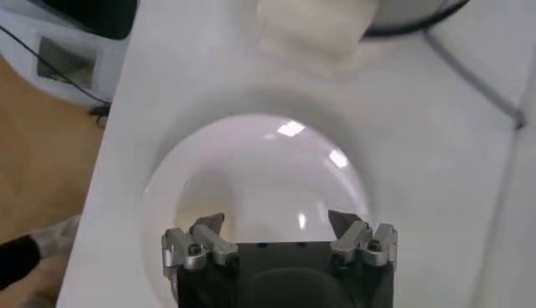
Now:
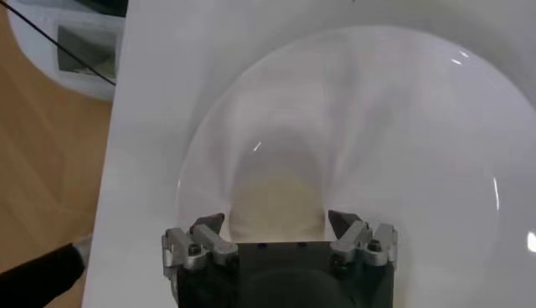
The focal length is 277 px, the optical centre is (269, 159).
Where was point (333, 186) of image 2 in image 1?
[242, 209]
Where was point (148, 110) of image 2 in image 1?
[126, 149]
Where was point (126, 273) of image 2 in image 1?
[99, 257]
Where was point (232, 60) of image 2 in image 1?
[186, 123]
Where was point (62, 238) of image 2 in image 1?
[18, 228]
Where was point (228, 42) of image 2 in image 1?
[184, 111]
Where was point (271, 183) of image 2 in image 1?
[203, 204]
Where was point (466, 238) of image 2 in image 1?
hidden
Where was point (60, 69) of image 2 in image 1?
[38, 75]
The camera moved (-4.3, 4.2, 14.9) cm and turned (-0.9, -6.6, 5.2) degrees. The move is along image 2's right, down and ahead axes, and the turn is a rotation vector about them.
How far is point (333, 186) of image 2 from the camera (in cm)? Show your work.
Same point in image 1: (242, 209)
Lens distortion: small
Without the rotation = (242, 209) rotated by (0.9, 6.6, -5.2) degrees = (278, 205)
Shift in x = 278 - 333 = -55 px
Pixels from centre = 278 - 269 = 9 px
Depth = (focal length * move right - pixels from centre * move ahead) / shift = (277 * (-4.3) - 9 * 14.9) / (-55) = (-1191.1 - 134.1) / (-55) = -1325.2 / (-55) = 24.1 cm
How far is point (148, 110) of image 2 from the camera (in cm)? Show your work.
Same point in image 1: (126, 149)
Lens distortion: small
Without the rotation = (126, 149) rotated by (0.9, 6.6, -5.2) degrees = (164, 156)
Shift in y = 156 - 110 = 46 px
Pixels from centre = 156 - 159 = -3 px
Depth = (focal length * move down - pixels from centre * move ahead) / shift = (277 * 4.2 - (-3) * 14.9) / 46 = (1163.4 - (-44.7)) / 46 = 1208.1 / 46 = 26.3 cm
